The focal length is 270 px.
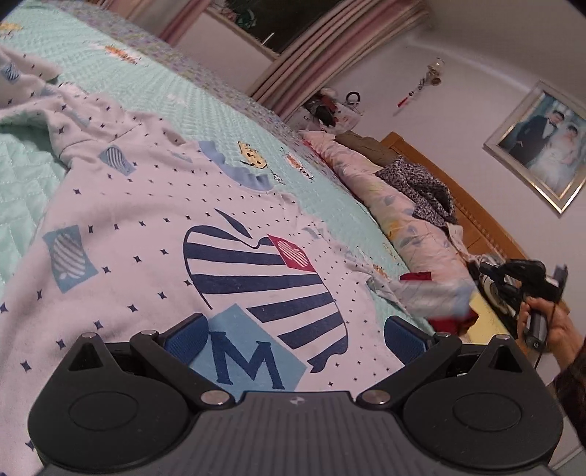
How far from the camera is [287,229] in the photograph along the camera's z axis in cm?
33.4

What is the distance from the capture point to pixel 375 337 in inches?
11.08

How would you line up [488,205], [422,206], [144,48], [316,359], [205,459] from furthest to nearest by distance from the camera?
[488,205], [422,206], [144,48], [316,359], [205,459]

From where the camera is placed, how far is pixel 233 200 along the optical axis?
0.905 feet

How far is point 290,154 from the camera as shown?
81.3 centimetres

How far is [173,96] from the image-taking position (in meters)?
0.409

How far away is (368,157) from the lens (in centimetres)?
142.6

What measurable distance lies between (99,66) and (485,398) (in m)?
0.532

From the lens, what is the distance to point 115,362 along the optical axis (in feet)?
0.212

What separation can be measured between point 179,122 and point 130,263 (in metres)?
0.304

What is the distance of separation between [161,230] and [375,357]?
226 mm

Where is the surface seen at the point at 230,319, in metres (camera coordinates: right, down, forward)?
(-0.039, 0.040, 0.158)

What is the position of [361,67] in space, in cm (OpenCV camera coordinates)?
(66.3, -187.4, 224.5)

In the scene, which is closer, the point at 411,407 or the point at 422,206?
the point at 411,407

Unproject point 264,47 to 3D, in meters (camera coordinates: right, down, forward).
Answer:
(-0.275, -1.830, 1.909)

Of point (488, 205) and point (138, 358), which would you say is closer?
point (138, 358)

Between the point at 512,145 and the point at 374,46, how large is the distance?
1620mm

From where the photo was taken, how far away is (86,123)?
0.155 m

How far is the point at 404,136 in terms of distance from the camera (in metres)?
1.963

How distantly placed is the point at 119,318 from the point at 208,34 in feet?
8.112

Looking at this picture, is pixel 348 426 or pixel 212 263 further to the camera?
pixel 212 263

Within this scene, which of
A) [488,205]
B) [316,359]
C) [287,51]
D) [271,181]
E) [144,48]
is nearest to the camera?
[316,359]

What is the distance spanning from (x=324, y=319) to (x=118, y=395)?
20.3 cm
